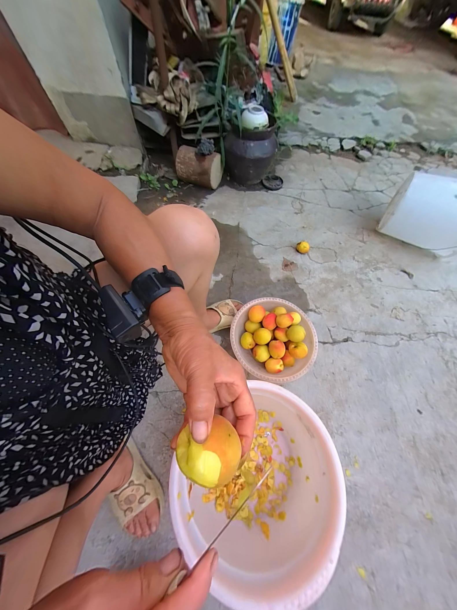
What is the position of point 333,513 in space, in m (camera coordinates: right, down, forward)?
(0.217, 0.427, 0.398)

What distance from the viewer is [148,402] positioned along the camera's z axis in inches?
23.27

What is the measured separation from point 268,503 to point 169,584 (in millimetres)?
493

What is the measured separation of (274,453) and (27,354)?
23.88 inches

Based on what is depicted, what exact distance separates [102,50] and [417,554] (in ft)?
6.007

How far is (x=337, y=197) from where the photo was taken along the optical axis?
3.557 feet

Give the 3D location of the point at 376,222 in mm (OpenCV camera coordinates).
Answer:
(767, -428, 1003)

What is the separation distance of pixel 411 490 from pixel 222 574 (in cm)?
53.0

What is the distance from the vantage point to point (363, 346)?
27.70 inches

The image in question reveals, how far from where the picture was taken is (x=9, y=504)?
0.812 ft

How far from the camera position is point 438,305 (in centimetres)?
79.4

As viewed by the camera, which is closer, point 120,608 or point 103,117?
point 120,608

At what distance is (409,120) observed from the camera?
1418 mm

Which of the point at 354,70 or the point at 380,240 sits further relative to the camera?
the point at 354,70

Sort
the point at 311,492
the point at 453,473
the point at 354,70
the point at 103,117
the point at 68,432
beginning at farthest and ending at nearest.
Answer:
1. the point at 354,70
2. the point at 103,117
3. the point at 453,473
4. the point at 311,492
5. the point at 68,432

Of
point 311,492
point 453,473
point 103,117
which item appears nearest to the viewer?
point 311,492

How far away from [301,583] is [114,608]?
17.12 inches

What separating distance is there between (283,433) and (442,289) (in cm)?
90.9

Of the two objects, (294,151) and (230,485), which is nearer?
(230,485)

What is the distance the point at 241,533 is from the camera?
46.3 centimetres

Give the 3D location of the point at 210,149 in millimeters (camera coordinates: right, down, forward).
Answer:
(-81, -712, 885)

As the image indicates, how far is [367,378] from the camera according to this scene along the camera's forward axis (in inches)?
25.79

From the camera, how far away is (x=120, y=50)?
76.3 centimetres
